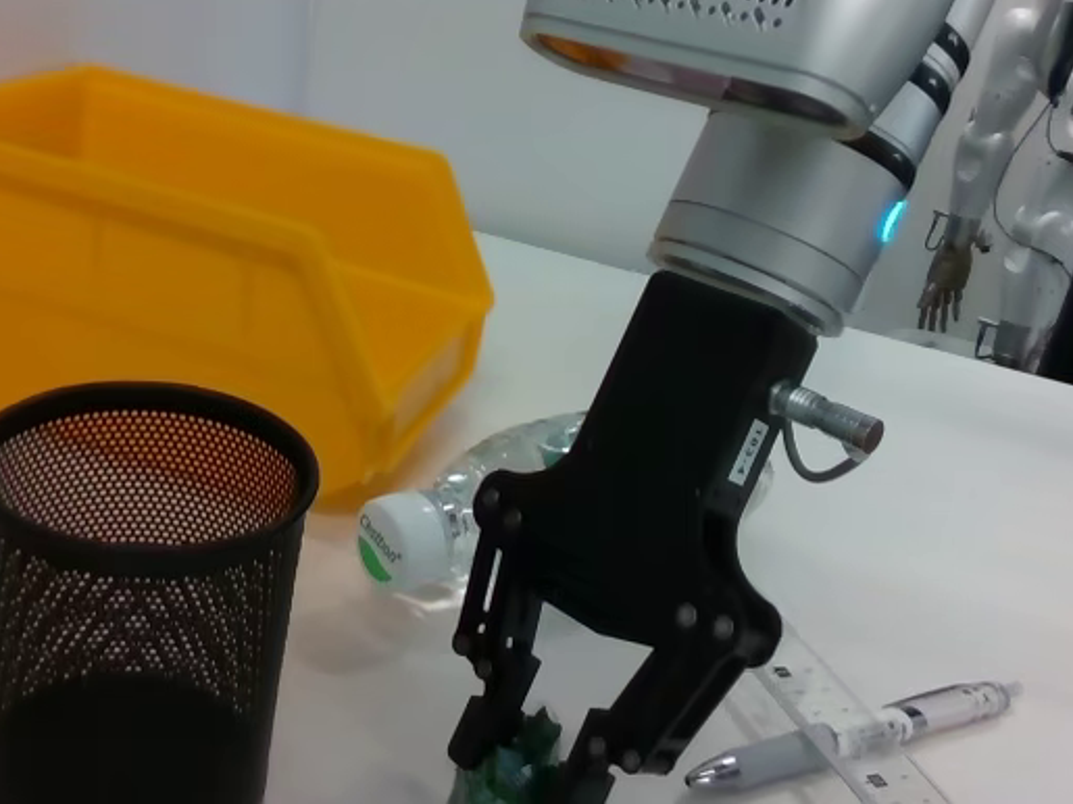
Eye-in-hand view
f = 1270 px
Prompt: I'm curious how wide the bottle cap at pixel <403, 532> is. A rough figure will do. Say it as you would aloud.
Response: three centimetres

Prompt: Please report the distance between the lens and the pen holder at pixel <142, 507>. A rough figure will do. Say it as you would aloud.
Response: thirty-five centimetres

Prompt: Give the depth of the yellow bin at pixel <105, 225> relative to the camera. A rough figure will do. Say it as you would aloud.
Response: forty-six centimetres

